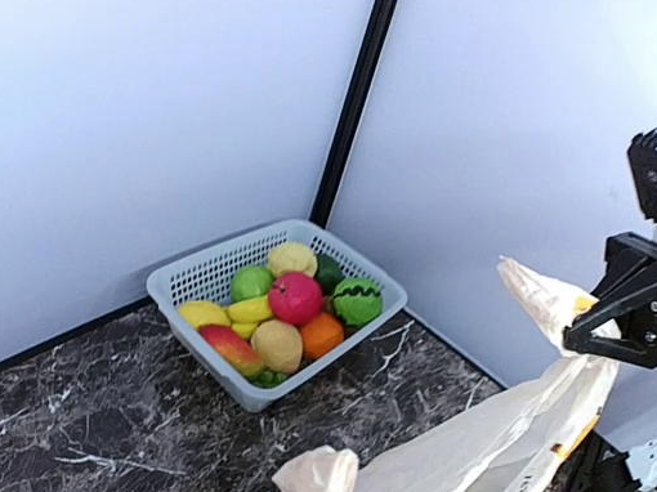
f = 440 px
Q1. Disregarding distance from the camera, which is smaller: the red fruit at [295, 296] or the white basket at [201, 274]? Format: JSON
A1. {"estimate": "red fruit"}

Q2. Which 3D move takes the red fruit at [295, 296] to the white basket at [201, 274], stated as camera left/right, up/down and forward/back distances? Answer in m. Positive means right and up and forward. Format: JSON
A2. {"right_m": -0.149, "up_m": 0.034, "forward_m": 0.056}

